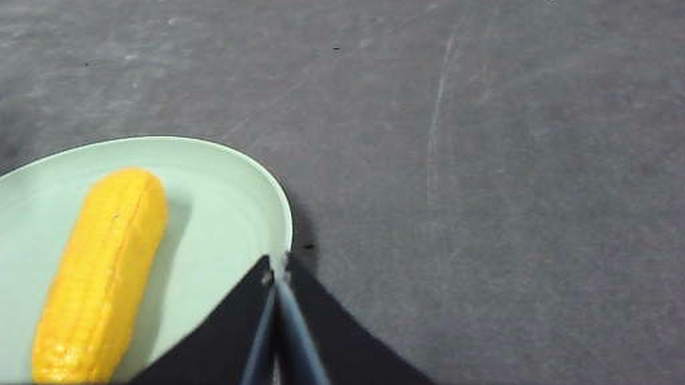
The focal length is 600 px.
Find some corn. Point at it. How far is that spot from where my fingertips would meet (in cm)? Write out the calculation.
Where the fingertips would meet: pixel (277, 269), depth: about 13.4 cm
Corn: pixel (84, 332), depth: about 23.7 cm
Forward = object depth - fingertip depth = 23.7 - 13.4 = 10.3 cm
Right of the fingertips: about -7.6 cm
Down from the fingertips: about 4.4 cm
Total distance = sqrt(forward^2 + right^2 + down^2) = sqrt(10.3^2 + (-7.6)^2 + 4.4^2) = 13.5 cm
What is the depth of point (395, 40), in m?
0.514
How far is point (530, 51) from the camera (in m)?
0.465
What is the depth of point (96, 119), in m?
0.461
